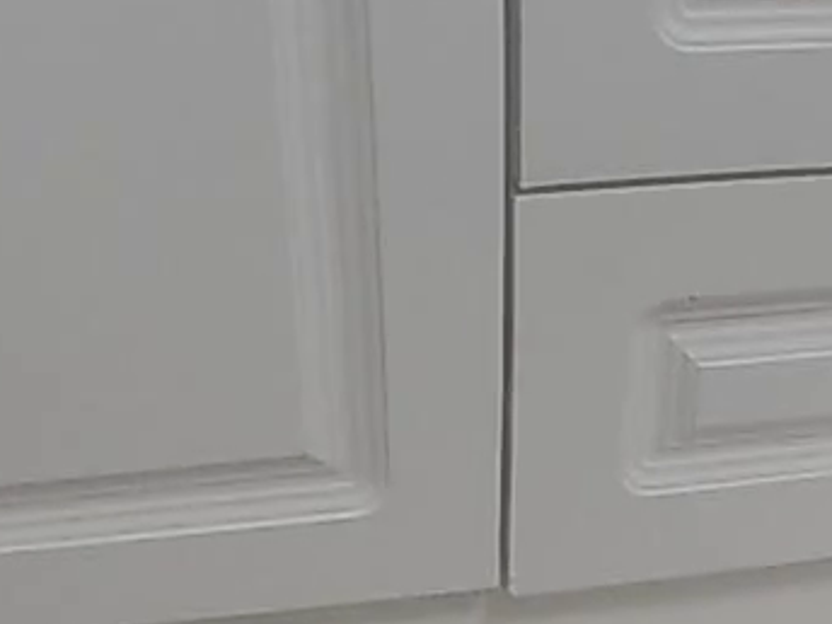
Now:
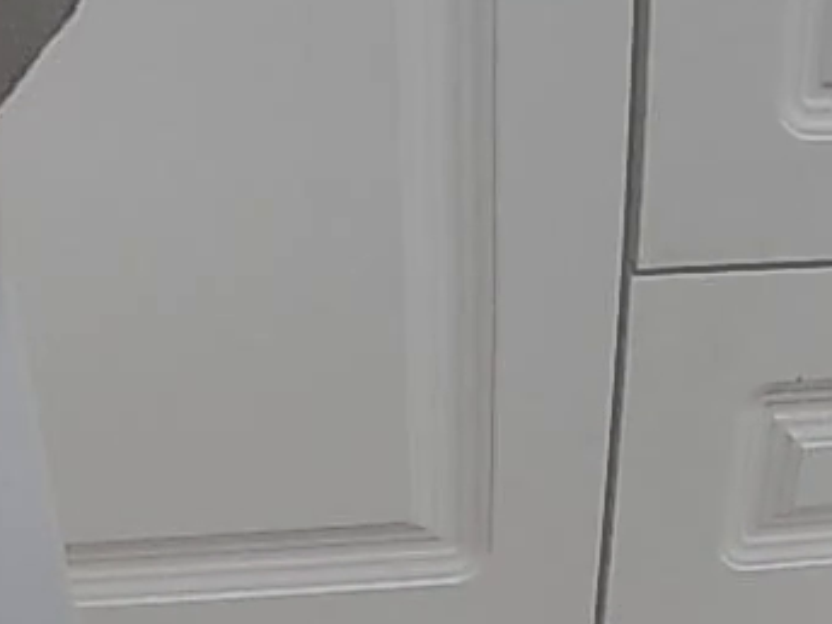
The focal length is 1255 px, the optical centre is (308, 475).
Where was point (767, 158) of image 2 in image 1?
[648, 70]
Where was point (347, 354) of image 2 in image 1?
[231, 284]
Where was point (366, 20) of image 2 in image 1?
out of view
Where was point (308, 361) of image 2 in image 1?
[192, 293]
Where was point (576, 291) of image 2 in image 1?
[460, 213]
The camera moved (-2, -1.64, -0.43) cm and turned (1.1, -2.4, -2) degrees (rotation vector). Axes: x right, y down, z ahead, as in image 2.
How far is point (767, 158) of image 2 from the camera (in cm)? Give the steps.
In image 1: (648, 70)
Lens distortion: too large to triangulate
Depth ≈ 40.9 cm
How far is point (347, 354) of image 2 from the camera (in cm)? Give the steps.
In image 1: (231, 284)
Lens distortion: small
Without the rotation = (231, 284) rotated by (-1.1, 2.4, 2) degrees = (290, 307)
Disparity in x = 290 − 347 = -57 px
Pixels from centre = 290 − 308 = -18 px
Depth = (focal length × move right − pixels from centre × move ahead) ÷ disparity = (1255 × (-2) − (-18) × (-0.43)) ÷ (-57) = (-2510 − 7.74) ÷ (-57) = -2517.74 ÷ (-57) = 44.2 cm
